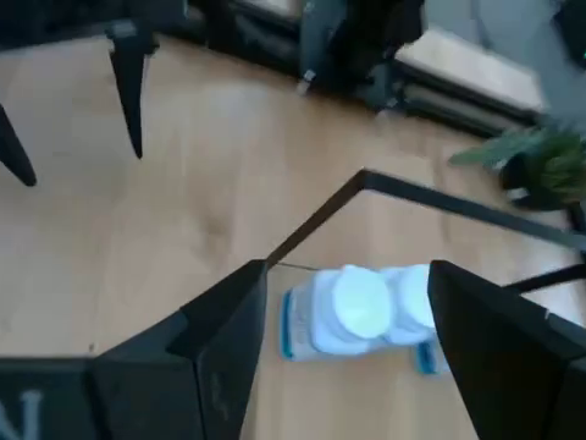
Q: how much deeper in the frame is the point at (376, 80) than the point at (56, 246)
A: 174 mm
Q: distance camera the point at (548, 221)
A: 526 mm
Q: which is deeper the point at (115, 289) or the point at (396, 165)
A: the point at (396, 165)
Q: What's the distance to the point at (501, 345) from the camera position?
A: 72 mm
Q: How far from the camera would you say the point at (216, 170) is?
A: 355 mm
